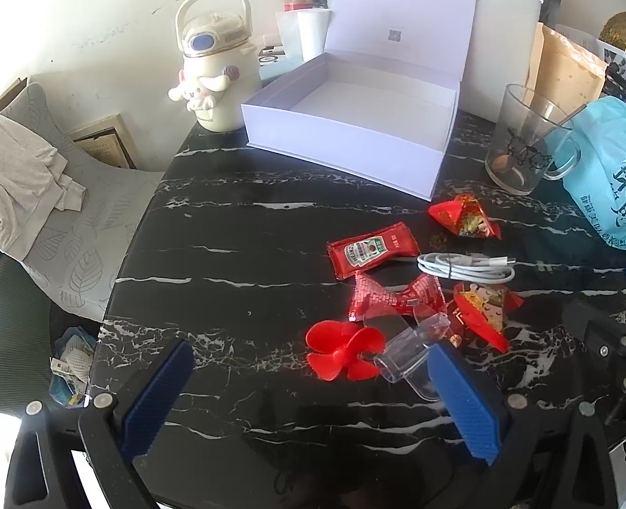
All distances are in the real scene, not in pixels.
The segment joining the point at (x=532, y=227) and the point at (x=369, y=64) has a length of 333 millimeters.
In the depth comparison of the point at (x=416, y=346) and the point at (x=369, y=64), the closer one is the point at (x=416, y=346).
The picture puts the point at (x=399, y=170) at a depth of 257 millimeters.
From where the picture was taken, the point at (x=129, y=113) is about 664 millimeters away.
The range from the camera to the point at (x=532, y=227) is 246 millimeters.
